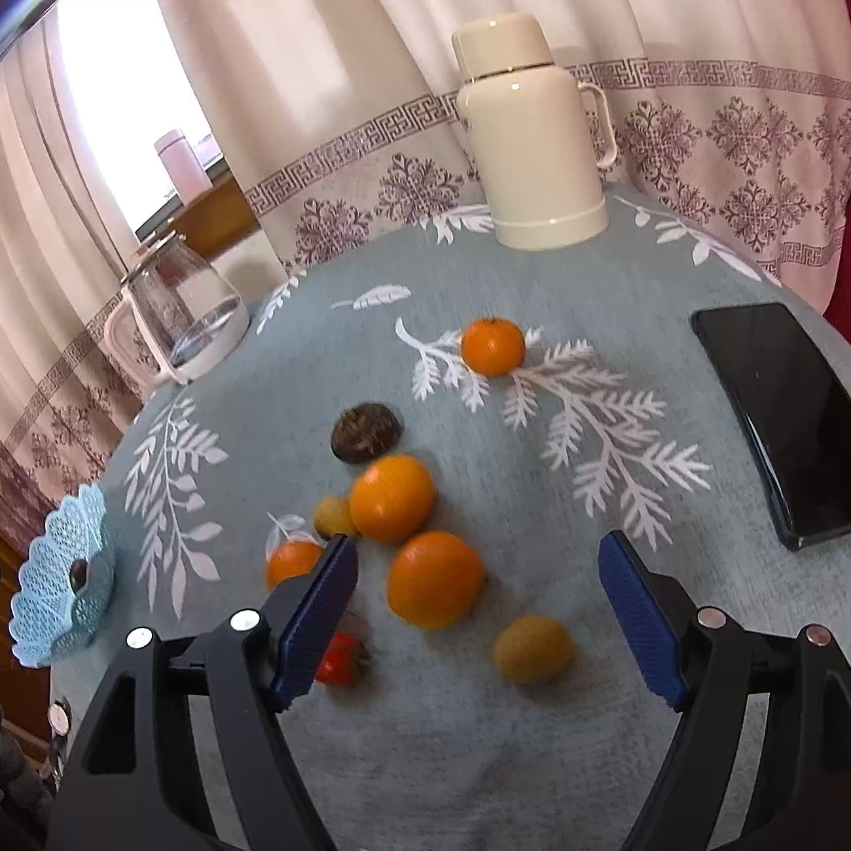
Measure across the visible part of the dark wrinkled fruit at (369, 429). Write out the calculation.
Physical size ≈ 4.4 cm
Opposite edges: (332, 448), (396, 416)
Size in pixels = √((396 - 332)² + (448 - 416)²) = 72 px
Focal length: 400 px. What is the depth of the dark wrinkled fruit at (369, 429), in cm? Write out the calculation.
Depth = focal length · physical size / size in pixels = 400 · 4.4 / 72 = 24.4 cm
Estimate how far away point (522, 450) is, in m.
0.21
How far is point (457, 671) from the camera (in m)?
0.14
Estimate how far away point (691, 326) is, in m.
0.23
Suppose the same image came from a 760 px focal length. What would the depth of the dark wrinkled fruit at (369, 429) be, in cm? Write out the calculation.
Depth = focal length · physical size / size in pixels = 760 · 4.4 / 72 = 46.4 cm
